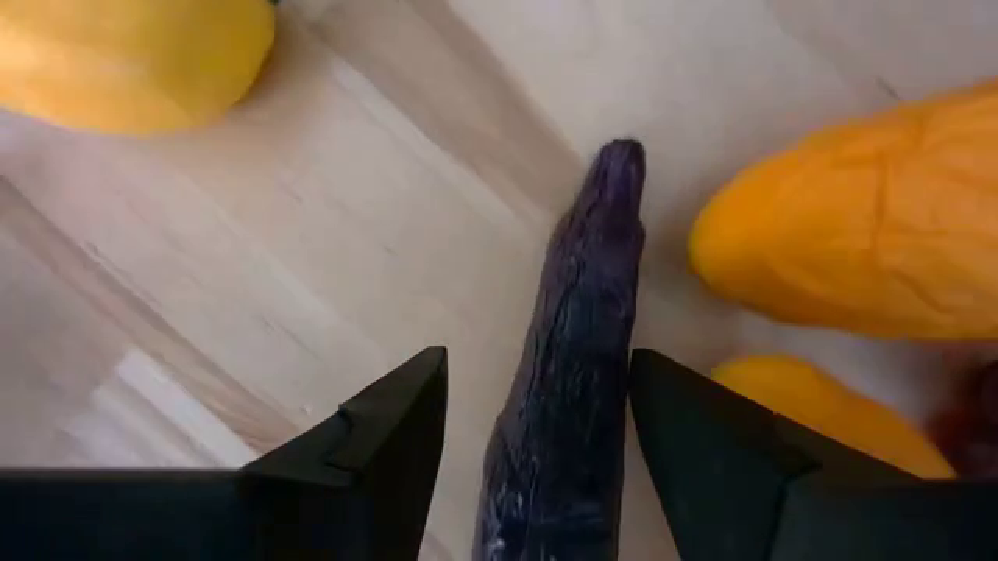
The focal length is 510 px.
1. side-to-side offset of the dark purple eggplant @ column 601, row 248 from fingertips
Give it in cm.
right 0.9 cm
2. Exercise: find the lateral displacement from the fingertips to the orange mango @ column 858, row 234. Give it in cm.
right 4.8 cm
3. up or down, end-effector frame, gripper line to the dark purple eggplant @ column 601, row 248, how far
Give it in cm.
up 2.8 cm
